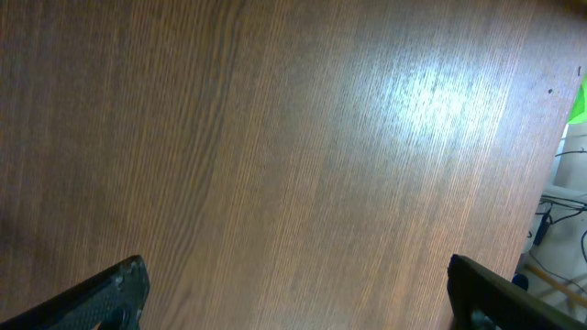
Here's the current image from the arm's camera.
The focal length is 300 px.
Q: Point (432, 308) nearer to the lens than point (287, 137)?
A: Nope
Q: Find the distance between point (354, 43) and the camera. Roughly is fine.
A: About 279 mm
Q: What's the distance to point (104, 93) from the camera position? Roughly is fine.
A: About 244 mm
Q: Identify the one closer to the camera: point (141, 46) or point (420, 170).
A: Point (141, 46)
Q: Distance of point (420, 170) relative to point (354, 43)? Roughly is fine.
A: About 147 mm
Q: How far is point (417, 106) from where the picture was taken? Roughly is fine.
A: About 302 mm
